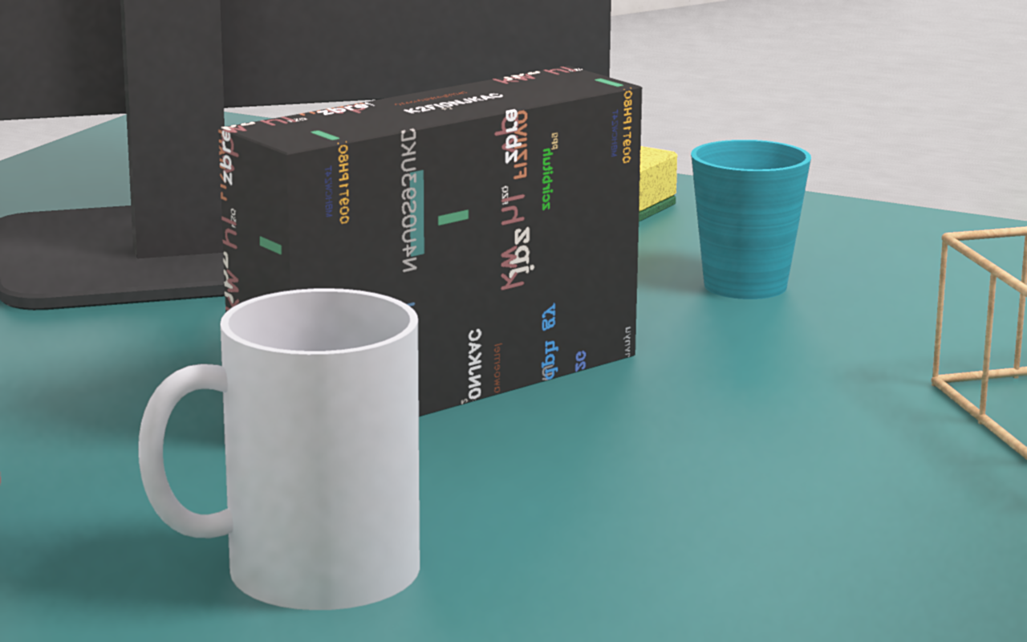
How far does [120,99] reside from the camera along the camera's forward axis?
1337mm

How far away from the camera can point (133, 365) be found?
1201 millimetres

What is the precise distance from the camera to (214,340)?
4.065 ft

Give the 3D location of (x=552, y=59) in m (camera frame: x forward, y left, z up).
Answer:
(1.397, -0.024, 0.162)

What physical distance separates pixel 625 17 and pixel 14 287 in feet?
13.369

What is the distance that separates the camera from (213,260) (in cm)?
134.1

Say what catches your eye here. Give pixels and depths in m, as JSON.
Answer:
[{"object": "cup", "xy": [748, 214], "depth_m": 1.287}, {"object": "mug", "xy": [308, 448], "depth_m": 0.908}]

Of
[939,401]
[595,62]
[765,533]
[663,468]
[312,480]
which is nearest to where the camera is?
[312,480]

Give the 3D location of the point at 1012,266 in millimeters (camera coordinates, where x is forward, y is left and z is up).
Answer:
(1374, -304, 33)

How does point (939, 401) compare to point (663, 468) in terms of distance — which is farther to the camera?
point (939, 401)

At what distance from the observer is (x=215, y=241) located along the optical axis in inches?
53.24

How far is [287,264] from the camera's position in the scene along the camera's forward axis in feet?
3.476

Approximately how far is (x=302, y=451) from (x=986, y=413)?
0.401 metres

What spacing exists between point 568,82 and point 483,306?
130 millimetres

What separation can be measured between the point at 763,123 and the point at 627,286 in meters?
3.182

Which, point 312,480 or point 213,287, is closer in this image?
point 312,480

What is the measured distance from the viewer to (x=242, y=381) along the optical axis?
2.992 feet

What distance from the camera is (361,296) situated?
0.966 m
